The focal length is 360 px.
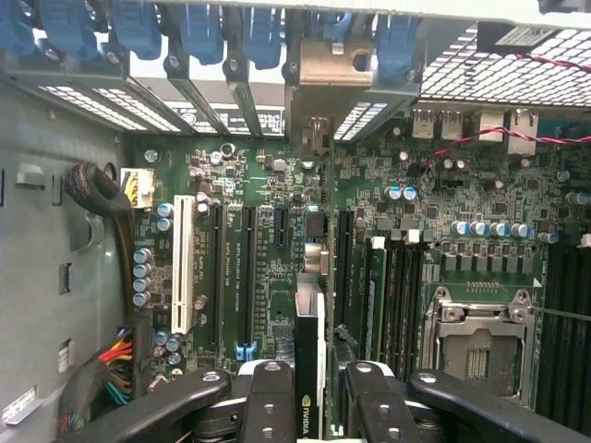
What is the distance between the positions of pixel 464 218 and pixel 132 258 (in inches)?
8.58

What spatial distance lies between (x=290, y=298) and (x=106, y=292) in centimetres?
11.2

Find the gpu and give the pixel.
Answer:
(309, 342)

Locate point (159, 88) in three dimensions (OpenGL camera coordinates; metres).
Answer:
(-0.052, 0.053, -0.140)

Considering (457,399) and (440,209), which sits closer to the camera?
(457,399)

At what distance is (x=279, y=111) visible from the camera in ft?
0.566

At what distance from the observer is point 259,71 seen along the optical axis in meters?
0.125

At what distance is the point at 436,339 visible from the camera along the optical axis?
0.239 m

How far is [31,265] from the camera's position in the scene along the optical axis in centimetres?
15.2

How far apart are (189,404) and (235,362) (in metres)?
0.159

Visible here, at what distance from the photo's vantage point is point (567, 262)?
240 mm

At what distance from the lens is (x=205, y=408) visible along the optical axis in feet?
0.301

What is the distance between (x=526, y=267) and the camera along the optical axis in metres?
0.238

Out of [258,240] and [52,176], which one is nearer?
[52,176]

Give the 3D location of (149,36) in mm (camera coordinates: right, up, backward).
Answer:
(-45, 59, -112)

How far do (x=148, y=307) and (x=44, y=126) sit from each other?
12.5 cm

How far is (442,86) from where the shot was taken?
178 mm

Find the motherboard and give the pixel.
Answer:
(463, 184)

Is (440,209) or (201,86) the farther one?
(440,209)
